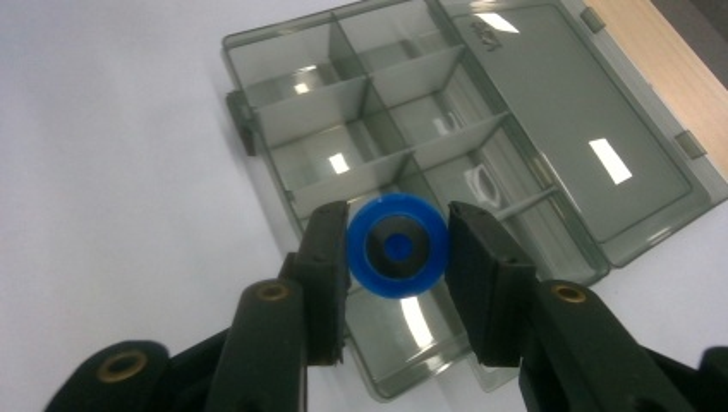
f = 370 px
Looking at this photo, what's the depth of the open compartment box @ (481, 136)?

21.4 centimetres

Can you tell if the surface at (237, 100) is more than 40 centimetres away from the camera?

No

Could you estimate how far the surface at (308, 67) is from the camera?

23.9 centimetres

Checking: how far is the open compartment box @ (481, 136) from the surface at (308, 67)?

11.7 centimetres

